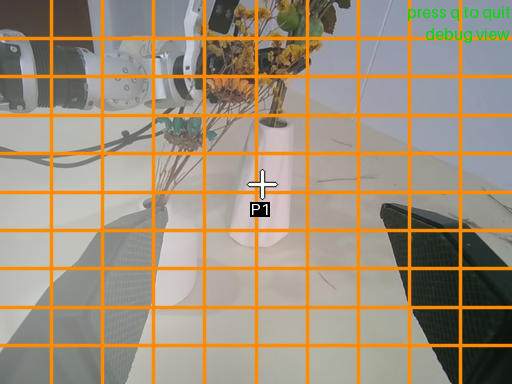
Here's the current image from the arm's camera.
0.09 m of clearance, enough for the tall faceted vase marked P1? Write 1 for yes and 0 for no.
1
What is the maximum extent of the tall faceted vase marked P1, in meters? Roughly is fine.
Around 0.15 m long.
